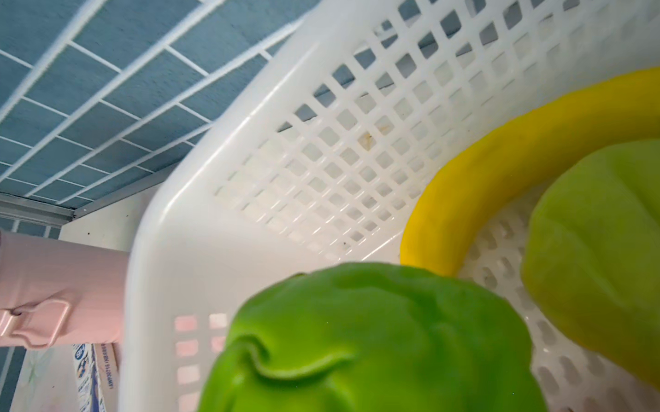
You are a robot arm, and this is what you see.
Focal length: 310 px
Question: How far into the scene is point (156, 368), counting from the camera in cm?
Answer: 13.2

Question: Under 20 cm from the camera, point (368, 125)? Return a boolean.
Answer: true

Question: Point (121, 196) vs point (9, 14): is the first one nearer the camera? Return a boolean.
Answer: false

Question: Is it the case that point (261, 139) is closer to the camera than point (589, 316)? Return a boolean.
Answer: false

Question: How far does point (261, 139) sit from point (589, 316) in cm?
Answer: 12.8

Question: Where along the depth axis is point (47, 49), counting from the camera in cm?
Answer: 28.6

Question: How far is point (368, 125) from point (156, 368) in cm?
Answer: 12.8

